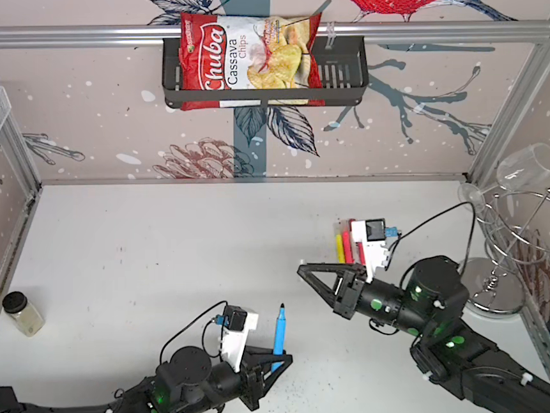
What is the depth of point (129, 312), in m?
0.997
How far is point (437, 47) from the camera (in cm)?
99.8
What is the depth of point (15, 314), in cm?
89.5
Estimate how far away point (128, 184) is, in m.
1.265
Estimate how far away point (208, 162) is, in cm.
123.7
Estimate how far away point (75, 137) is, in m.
1.175
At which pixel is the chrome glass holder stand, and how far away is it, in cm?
(531, 233), 103.2 cm
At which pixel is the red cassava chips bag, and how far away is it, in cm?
(225, 61), 89.9 cm
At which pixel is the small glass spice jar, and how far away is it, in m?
(18, 307), 0.881 m
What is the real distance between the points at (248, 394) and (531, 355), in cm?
62.4
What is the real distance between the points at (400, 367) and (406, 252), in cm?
28.4
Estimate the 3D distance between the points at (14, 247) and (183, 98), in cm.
59.5
